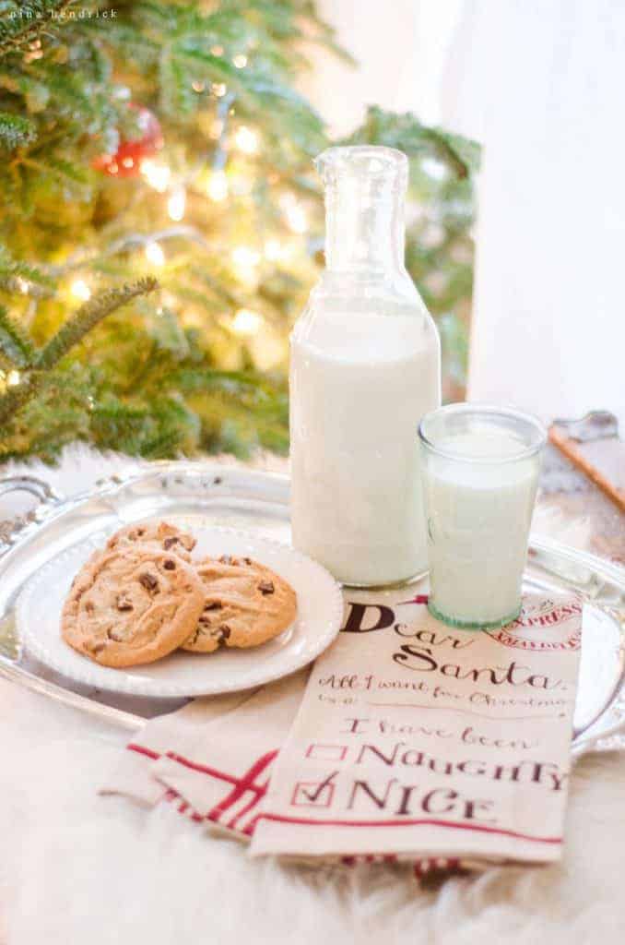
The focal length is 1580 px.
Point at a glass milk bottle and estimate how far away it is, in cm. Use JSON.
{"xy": [361, 380], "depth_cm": 90.7}
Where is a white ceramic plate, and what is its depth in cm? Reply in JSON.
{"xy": [183, 663], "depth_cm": 86.3}
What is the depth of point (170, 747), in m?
0.805
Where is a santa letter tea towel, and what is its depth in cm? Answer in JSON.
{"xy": [430, 740], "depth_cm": 80.9}
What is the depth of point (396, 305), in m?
0.931
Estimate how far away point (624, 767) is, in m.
0.813
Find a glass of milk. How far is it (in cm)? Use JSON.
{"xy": [477, 509], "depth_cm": 87.8}
